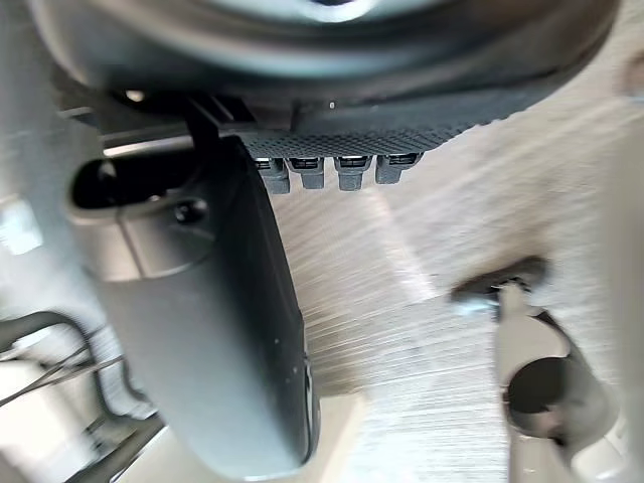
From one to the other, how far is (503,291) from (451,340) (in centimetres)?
23.6

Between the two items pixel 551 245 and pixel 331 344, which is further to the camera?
pixel 331 344

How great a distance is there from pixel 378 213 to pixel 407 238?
8.8 centimetres

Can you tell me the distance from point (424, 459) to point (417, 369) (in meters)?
0.372

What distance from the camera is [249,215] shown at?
0.063 metres

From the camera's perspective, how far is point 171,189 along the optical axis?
5.4 centimetres

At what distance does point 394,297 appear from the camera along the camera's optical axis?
30.64 inches

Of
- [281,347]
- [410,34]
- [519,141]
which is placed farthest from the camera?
[519,141]

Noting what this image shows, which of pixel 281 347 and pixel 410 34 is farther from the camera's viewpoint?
pixel 281 347

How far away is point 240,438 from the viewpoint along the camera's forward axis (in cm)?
6.8

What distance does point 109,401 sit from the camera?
2.320 feet

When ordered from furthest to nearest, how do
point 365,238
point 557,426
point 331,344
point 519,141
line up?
point 331,344
point 365,238
point 519,141
point 557,426

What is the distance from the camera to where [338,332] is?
3.022ft

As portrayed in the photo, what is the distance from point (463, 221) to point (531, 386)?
1.236 feet

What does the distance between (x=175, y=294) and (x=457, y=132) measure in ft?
0.240

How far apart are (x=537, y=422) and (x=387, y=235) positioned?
479 millimetres

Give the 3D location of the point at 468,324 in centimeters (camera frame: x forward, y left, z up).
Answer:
(71.2, -33.3, -18.7)

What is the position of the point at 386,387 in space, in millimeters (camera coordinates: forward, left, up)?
(917, -180, -433)

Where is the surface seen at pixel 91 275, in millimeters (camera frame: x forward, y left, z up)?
(49, 39, -5)

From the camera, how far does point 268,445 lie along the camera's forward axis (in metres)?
0.071

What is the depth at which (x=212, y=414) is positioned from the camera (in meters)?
0.063

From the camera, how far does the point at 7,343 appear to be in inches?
21.80
